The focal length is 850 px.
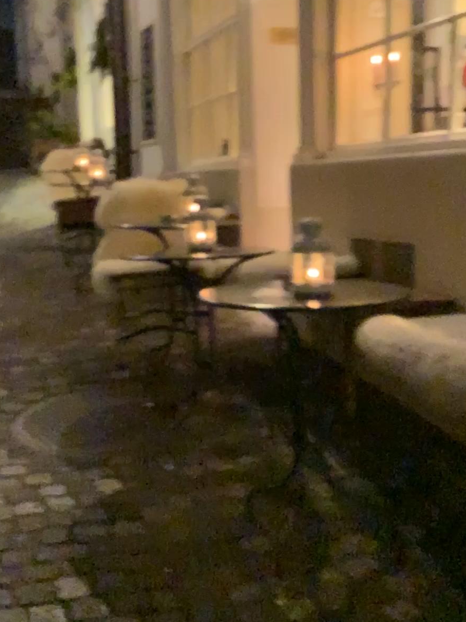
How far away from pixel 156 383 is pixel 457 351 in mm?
1754

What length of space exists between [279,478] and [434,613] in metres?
0.84

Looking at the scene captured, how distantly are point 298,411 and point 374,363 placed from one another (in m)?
0.37

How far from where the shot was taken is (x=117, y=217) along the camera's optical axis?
4.46m

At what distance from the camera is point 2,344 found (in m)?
4.47

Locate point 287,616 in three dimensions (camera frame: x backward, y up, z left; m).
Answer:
(-2.19, -0.77, -0.14)

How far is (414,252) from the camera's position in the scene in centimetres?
330

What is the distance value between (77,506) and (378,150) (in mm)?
1866

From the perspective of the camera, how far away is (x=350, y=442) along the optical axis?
3.17 m

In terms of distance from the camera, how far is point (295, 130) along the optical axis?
440cm

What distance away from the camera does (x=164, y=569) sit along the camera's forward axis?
240 centimetres

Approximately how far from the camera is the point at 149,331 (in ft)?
15.2

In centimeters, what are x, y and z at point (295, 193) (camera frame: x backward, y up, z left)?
(-425, 59, -31)

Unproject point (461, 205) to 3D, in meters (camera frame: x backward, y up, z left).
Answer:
(-2.95, 0.37, -0.79)

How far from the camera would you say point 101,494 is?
9.32ft

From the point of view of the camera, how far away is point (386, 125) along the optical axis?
153 inches
